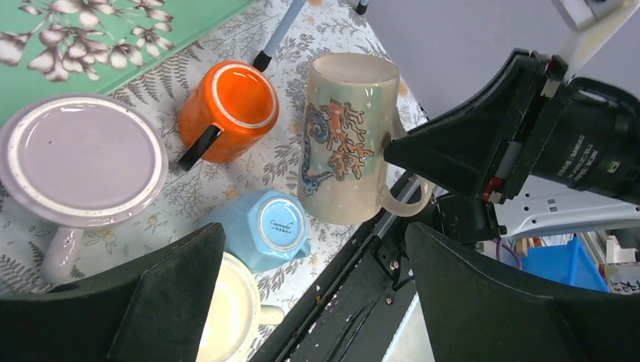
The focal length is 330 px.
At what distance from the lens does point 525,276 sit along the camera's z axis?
0.084 metres

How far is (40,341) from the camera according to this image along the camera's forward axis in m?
0.054

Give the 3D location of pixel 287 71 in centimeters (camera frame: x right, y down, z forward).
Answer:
(-5.1, -16.9, 48.2)

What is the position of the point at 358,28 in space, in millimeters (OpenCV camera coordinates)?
(72, -300, 621)

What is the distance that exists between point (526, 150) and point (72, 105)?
0.315 meters

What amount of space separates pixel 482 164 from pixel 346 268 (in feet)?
0.902

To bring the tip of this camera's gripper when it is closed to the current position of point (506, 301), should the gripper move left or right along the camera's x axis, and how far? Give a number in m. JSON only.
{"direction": "right", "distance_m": 0.043}

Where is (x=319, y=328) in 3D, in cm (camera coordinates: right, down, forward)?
(-0.2, 18.0, 40.5)

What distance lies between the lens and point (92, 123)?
0.239 metres

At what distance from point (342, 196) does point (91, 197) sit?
194 millimetres

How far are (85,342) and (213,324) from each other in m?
0.213

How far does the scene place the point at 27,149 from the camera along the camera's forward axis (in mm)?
212

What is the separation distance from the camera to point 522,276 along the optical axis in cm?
8.4

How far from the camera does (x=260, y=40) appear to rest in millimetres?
466

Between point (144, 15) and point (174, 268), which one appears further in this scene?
point (144, 15)

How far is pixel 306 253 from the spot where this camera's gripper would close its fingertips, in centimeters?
21.2

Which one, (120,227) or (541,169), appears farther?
(120,227)

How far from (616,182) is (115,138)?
346 mm

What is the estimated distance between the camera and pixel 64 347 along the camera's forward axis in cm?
5.7

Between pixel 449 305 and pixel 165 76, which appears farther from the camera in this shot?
pixel 165 76

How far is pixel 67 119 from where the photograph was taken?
23.0cm

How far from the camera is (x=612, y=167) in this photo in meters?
0.197

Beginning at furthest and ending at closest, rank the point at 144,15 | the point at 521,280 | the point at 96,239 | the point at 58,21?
the point at 144,15
the point at 58,21
the point at 96,239
the point at 521,280

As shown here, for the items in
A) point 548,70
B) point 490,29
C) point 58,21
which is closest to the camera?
point 548,70

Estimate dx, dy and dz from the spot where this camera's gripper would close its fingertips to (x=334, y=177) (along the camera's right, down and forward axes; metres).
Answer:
(0.014, -0.025, 0.137)

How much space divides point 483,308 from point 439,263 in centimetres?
2.9

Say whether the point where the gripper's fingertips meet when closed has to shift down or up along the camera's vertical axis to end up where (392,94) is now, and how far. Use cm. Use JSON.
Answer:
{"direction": "up", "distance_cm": 8.9}
